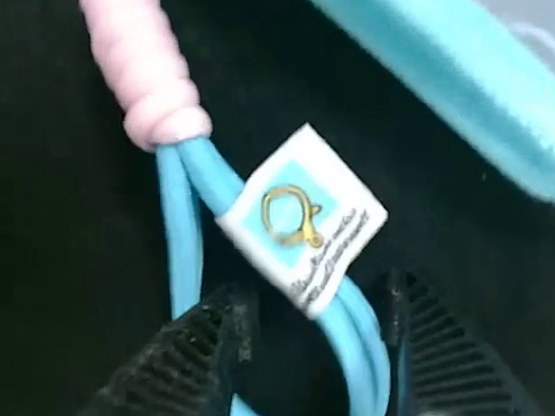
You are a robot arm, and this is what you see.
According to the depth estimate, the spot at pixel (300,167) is 12 cm from the camera.
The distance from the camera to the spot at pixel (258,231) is 12 cm.
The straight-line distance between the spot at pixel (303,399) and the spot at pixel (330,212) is 6 cm.
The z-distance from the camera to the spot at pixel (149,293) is 13 cm.
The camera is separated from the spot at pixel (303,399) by 14 cm.
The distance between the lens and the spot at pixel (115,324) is 13 cm.
